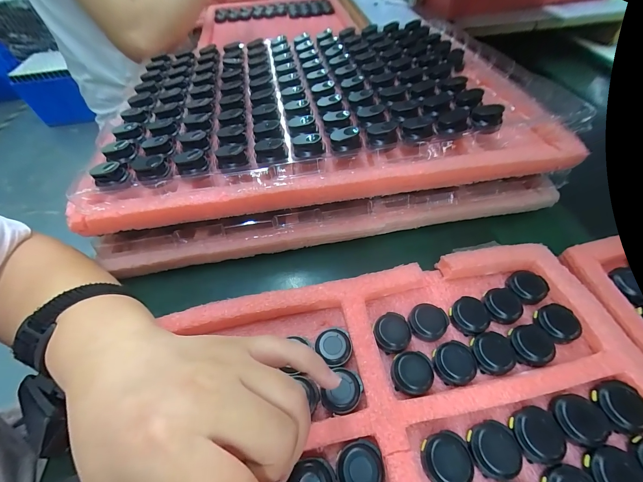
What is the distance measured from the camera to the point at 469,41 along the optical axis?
414 mm

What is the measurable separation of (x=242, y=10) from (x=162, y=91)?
61.7 centimetres

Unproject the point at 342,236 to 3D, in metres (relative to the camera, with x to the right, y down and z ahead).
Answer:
(0.022, -0.005, 0.302)

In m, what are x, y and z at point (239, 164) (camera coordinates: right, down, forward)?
(-0.078, -0.073, 0.274)

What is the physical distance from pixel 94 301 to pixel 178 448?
14.0 centimetres

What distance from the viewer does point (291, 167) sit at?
26.7 centimetres

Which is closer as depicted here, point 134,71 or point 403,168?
point 403,168

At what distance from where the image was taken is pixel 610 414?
189 mm

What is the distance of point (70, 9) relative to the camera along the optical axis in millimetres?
531

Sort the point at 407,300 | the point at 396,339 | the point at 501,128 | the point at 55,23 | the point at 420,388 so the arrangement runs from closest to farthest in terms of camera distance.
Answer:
the point at 420,388 < the point at 396,339 < the point at 407,300 < the point at 501,128 < the point at 55,23

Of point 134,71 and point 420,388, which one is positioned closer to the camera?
point 420,388

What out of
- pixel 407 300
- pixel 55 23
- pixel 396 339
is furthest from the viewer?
pixel 55 23

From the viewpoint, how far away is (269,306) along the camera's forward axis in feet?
0.796

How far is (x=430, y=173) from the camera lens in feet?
0.882

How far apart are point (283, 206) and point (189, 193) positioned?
87 millimetres

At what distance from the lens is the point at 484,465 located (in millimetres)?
179

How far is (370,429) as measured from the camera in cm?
19.1

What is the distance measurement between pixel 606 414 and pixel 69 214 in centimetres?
44.4

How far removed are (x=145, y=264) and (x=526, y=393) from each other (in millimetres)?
338

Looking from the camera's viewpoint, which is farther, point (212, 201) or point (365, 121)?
point (365, 121)

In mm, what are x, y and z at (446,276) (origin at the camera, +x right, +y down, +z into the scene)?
(114, 33, 262)

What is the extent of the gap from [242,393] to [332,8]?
2.993 feet

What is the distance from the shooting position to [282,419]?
5.24 inches
